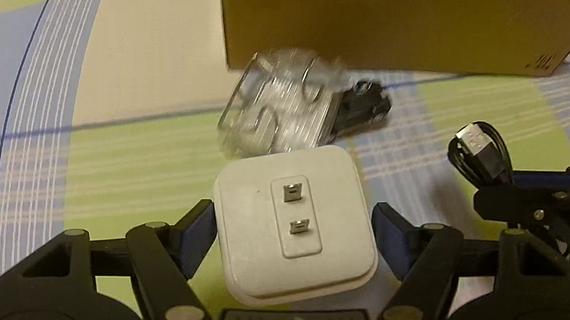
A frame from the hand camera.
Euclidean the white plug-in charger block near <293, 216>–the cardboard box near <359, 0>:
16.5 cm
the white plug-in charger block near <293, 216> width (real):
5.6 cm
the cardboard box near <359, 0> depth (from camera):
24.1 cm
lens-to-white plug-in charger block near <293, 216> distance:
13.2 cm
